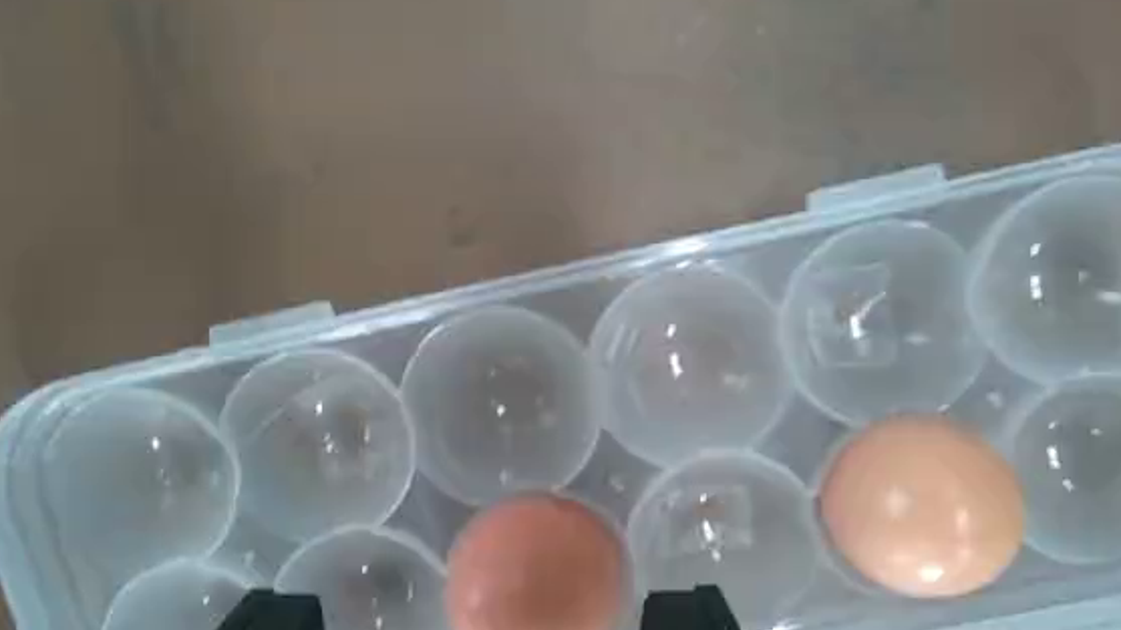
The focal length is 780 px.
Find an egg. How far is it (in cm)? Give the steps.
Pixel: (922, 506)
Edges: (861, 570), (987, 444)
Span in the image = √((987 - 861)² + (570 - 444)²) = 178 px
Physical span ≈ 4.1 cm
Distance from the camera = focal length × physical span / span in the image = 780 × 4.1 / 178 = 18.0 cm
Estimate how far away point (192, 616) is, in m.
0.210
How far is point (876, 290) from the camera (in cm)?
19.3
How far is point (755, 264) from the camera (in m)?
0.185
